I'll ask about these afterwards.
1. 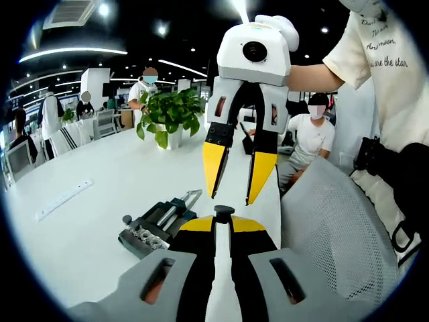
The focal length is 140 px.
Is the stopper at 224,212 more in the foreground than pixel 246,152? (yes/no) Yes
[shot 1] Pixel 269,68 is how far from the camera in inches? 4.5 inches
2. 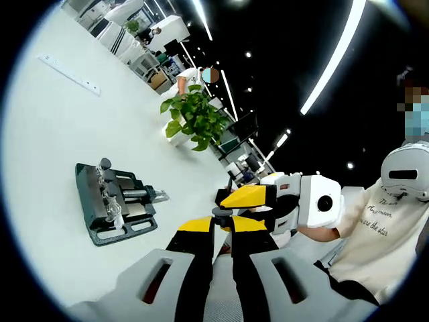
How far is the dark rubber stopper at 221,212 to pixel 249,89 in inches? 185.1 inches
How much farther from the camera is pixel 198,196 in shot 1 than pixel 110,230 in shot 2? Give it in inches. 8.5 inches
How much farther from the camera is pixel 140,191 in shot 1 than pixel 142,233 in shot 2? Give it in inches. 5.9 inches
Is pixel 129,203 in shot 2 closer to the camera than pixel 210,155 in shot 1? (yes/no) No
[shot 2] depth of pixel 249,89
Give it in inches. 163.8 inches
